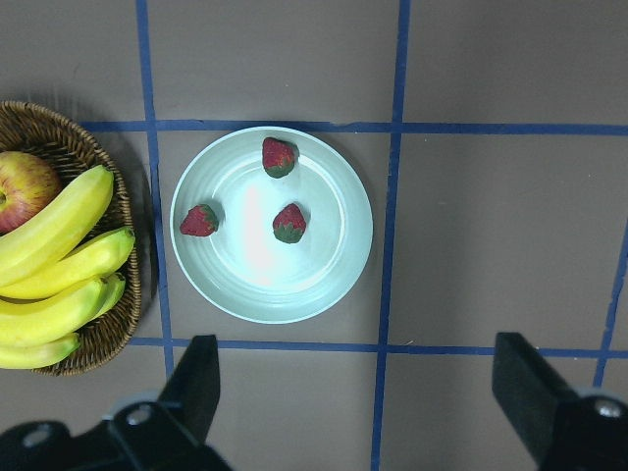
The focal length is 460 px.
Q: Tell me the distance between the strawberries at [287, 223] and the spot at pixel [497, 93].
(1) 55 centimeters (2) 23 centimeters (3) 36 centimeters
A: (2) 23 centimeters
Q: How far does the camera sit from the plate at [254, 270]?
(1) 22 centimeters (2) 10 centimeters (3) 47 centimeters (4) 104 centimeters
A: (3) 47 centimeters
Q: Does the spot at pixel [23, 384] or the strawberries at [287, 223] sit farther from the camera?
(1) the strawberries at [287, 223] (2) the spot at pixel [23, 384]
A: (2) the spot at pixel [23, 384]
Q: What's the depth to the spot at pixel [497, 93]?
(1) 279 centimeters (2) 80 centimeters (3) 149 centimeters (4) 43 centimeters
A: (4) 43 centimeters
Q: Could you estimate how far the spot at pixel [276, 389] is from the camera?
(1) 250 centimeters (2) 52 centimeters (3) 547 centimeters (4) 114 centimeters
A: (2) 52 centimeters
Q: Find the depth of the spot at pixel [209, 269].
(1) 22 centimeters (2) 47 centimeters (3) 99 centimeters
A: (2) 47 centimeters
Q: Determine whether the spot at pixel [149, 358] is located at a distance greater than 20 centimeters from the camera.
(1) No (2) Yes
A: (2) Yes
Q: Give me the depth of the spot at pixel [113, 335].
(1) 31 centimeters (2) 48 centimeters
A: (2) 48 centimeters
